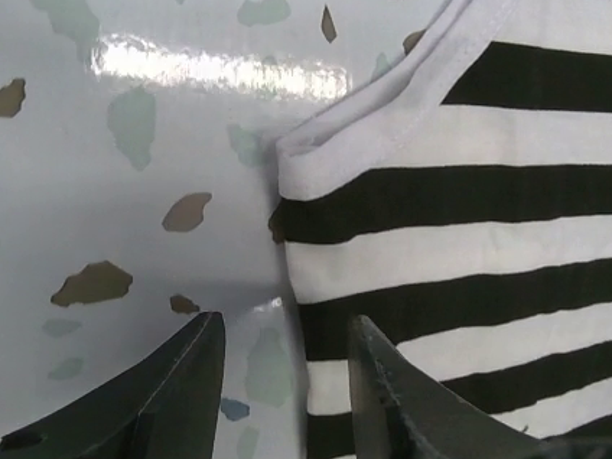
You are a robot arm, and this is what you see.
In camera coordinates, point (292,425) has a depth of 17.9 centimetres.
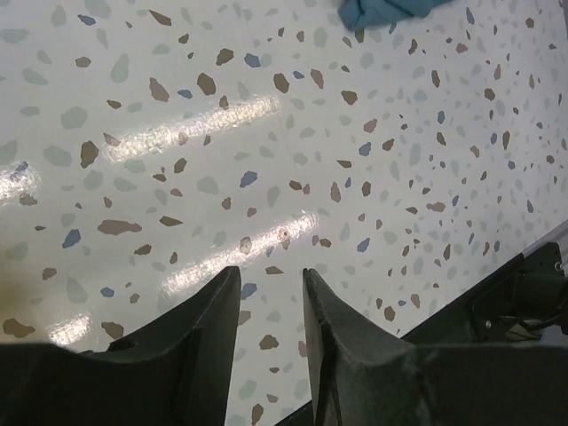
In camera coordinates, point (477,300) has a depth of 43.9 centimetres.
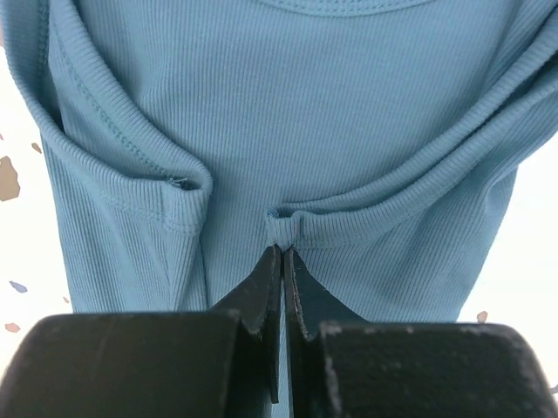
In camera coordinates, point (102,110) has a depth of 14.4 centimetres.
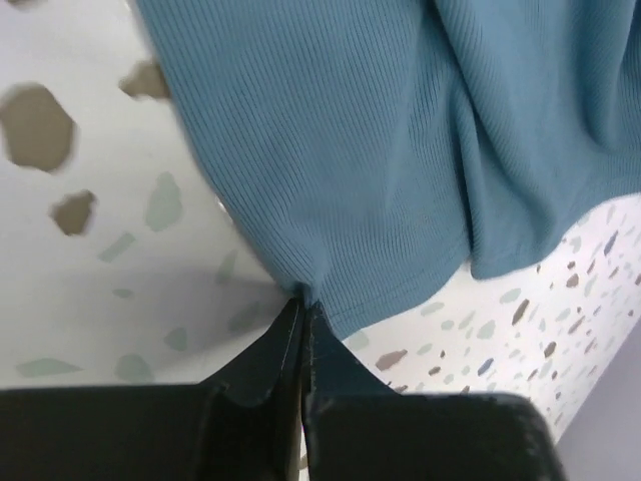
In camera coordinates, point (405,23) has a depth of 12.1 centimetres.
